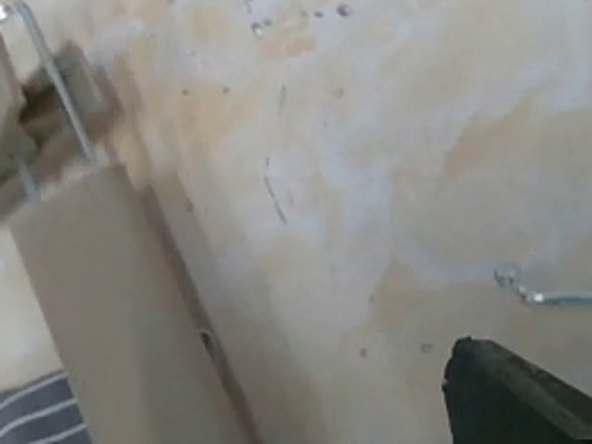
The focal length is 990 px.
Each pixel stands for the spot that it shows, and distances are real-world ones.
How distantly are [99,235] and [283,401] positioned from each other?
0.052 m

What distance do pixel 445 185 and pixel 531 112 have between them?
0.021 meters

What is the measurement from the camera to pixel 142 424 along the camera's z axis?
19.7 centimetres

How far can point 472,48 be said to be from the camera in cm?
19.8

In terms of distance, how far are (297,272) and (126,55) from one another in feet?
0.241

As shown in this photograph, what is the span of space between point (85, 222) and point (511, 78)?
9.2 cm

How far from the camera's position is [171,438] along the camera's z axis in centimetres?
19.4

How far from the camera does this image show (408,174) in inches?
7.83

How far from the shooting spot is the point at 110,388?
0.658ft

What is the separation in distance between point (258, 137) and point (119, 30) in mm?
52

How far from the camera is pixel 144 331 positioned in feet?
0.659

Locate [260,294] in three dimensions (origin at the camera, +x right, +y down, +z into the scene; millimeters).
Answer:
(-8, 15, 209)

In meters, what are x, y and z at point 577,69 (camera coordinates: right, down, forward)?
(0.051, -0.028, 0.188)

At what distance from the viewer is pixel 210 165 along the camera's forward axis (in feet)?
0.726

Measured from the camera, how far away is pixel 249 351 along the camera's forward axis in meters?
0.208

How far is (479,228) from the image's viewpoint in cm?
19.0

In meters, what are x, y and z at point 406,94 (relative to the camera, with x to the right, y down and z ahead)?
(0.022, -0.026, 0.202)
